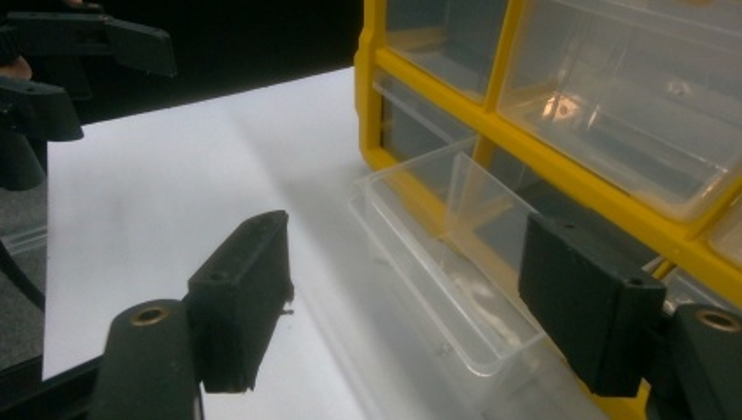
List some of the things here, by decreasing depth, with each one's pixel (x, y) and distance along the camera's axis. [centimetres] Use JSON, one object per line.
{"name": "clear plastic drawer", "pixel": [452, 233], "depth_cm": 27.3}
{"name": "clear plastic drawer", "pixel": [455, 41], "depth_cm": 23.8}
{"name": "yellow drawer cabinet", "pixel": [630, 111], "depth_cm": 16.3}
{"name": "clear plastic drawer", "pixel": [646, 97], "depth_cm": 15.6}

